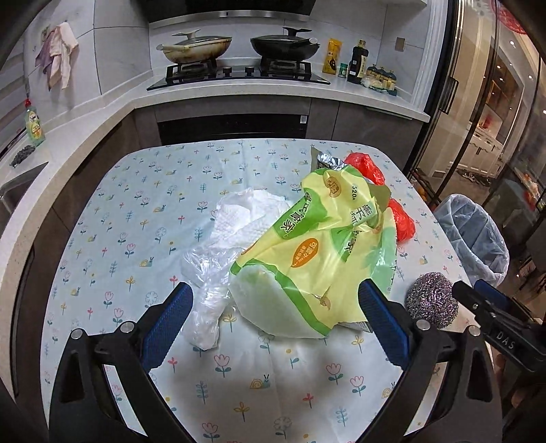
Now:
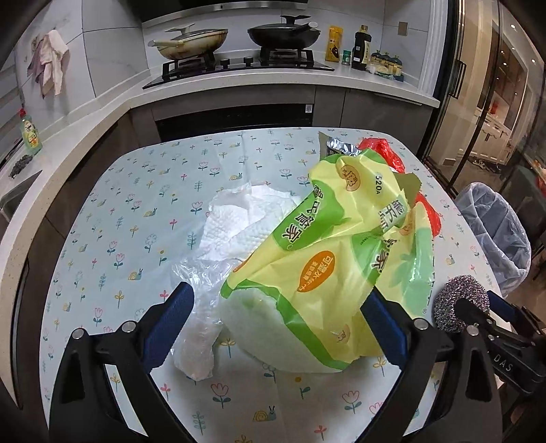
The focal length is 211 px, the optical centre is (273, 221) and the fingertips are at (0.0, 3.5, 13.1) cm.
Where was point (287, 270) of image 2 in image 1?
[283, 252]
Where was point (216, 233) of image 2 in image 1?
[224, 227]
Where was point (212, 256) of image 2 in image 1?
[221, 245]
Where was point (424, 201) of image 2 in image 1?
[396, 208]
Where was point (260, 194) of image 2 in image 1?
[260, 197]
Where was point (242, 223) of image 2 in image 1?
[245, 220]
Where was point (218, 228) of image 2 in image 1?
[226, 222]
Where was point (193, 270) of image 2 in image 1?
[203, 256]
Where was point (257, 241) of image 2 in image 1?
[258, 233]
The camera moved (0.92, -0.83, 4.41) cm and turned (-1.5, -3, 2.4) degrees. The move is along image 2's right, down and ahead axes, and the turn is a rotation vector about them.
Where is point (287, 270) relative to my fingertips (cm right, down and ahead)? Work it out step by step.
Same point in image 1: (283, 252)
Lens distortion: too large to triangulate
Estimated depth ≈ 11.0 cm
Right of the camera = (x − centre x) × depth ÷ focal length = (287 − 273) × 11.0 ÷ 211 = 0.7 cm
Down from the camera = (y − centre y) × depth ÷ focal length = (270 − 221) × 11.0 ÷ 211 = 2.6 cm
Offset = (right, down, depth) − fingertips = (0.7, 2.6, 11.0) − (0.0, 3.5, 13.1) = (0.7, -0.9, -2.1) cm
Would closing now pinch that exact spot? maybe
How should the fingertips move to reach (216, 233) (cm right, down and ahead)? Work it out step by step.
Same point in image 1: (224, 227)
Lens distortion: small
Corrected for the turn = (224, 227) rotated by (1.5, 3, -2.4) degrees = (236, 223)
Disparity in x = 236 − 216 = 20 px
Pixels from centre = 236 − 273 = -37 px
Depth = (focal length × move right − pixels from centre × move ahead) ÷ disparity = (211 × 0.92 − (-37) × 4.41) ÷ 20 = (194.12 − (-163.17)) ÷ 20 = 357.29 ÷ 20 = 17.9 cm
Right of the camera ≈ -5.0 cm
Down from the camera ≈ 1.1 cm
Offset = (right, down, depth) − fingertips = (-5.0, 1.1, 17.9) − (0.0, 3.5, 13.1) = (-5.0, -2.4, 4.8) cm
Would closing now pinch that exact spot? no
